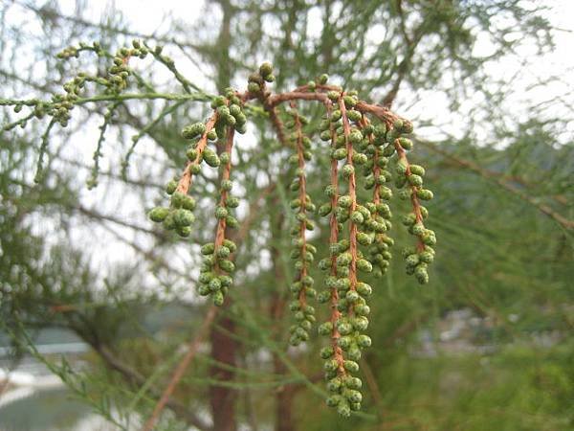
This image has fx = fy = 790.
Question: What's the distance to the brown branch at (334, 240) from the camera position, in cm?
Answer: About 19.6 cm from the camera.

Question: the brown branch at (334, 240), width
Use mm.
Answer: It measures about 2 mm.

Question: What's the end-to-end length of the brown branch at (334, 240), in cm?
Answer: I'd guess 6.7 cm.

